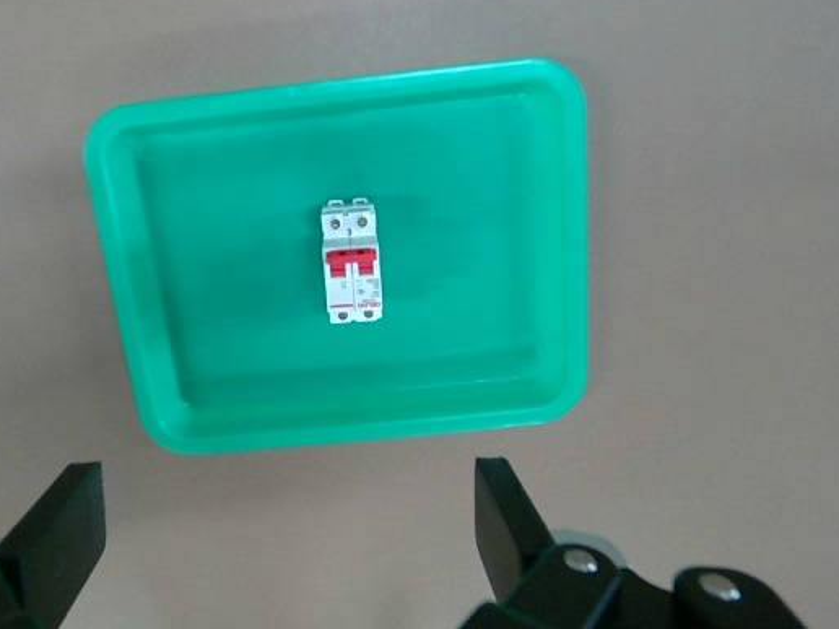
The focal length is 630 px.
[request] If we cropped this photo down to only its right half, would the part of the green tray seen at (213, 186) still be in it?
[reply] no
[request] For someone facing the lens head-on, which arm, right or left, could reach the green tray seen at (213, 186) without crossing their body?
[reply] right
